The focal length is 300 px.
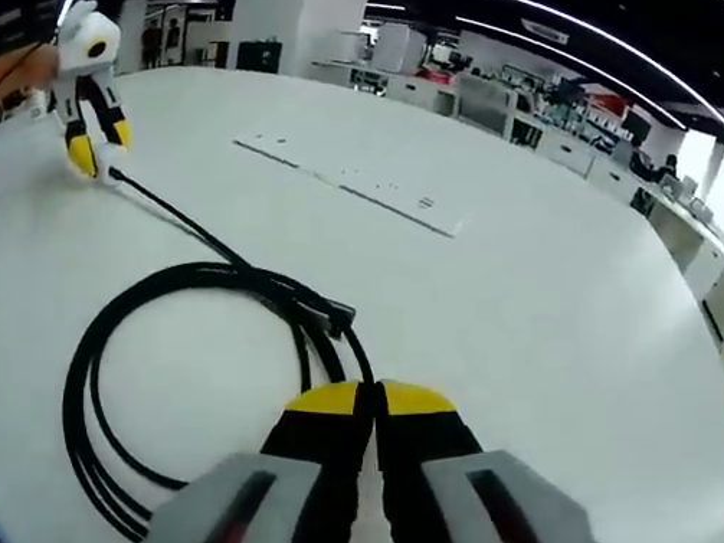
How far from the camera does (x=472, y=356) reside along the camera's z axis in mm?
169

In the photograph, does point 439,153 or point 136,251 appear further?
point 439,153

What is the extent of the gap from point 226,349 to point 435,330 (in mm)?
121

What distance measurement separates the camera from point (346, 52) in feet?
7.062

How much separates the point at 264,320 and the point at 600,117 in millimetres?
6989

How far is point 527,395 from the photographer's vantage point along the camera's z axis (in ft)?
0.494

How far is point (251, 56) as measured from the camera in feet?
7.157

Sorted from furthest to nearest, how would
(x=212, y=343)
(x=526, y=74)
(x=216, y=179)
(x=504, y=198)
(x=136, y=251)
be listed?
(x=526, y=74), (x=504, y=198), (x=216, y=179), (x=136, y=251), (x=212, y=343)

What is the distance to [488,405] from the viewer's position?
5.68 inches

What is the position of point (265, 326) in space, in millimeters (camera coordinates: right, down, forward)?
(-53, 31, 162)

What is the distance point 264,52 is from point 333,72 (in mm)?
722

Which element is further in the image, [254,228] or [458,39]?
[458,39]

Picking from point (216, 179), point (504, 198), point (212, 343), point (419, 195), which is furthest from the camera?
point (504, 198)

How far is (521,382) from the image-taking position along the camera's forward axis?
0.518ft

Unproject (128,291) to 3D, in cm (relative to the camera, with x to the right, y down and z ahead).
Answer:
(-14.2, 1.5, 14.6)

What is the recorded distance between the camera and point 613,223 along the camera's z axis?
0.428m

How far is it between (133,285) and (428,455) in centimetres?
18.2

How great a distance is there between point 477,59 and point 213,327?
6839 millimetres

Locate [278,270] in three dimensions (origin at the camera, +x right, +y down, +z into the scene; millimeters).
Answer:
(-55, -1, 197)

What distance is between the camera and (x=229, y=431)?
0.113 m

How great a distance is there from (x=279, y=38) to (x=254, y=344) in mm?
3162

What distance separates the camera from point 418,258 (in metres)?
0.233

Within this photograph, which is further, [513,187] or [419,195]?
[513,187]
